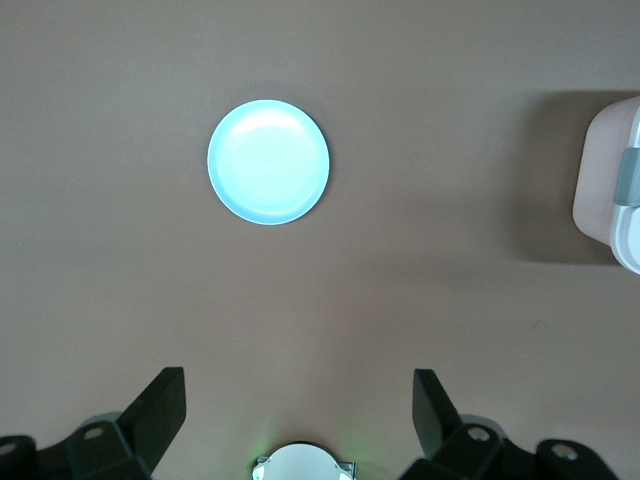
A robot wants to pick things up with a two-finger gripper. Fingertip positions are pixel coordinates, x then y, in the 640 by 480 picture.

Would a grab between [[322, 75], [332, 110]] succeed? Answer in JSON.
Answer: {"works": false, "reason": "misses"}

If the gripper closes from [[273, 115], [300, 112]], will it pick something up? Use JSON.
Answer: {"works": false, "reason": "too_narrow"}

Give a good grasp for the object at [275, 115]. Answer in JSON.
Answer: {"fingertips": [[250, 95], [259, 129]]}

